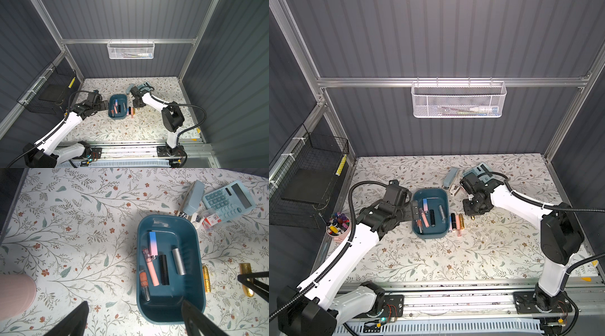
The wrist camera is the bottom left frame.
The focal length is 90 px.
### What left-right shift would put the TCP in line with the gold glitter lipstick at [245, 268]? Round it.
25 centimeters right

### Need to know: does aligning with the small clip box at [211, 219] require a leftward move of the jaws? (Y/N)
N

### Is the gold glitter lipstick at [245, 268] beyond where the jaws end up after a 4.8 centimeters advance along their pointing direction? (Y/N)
Y

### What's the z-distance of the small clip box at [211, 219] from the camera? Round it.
About 32 centimeters

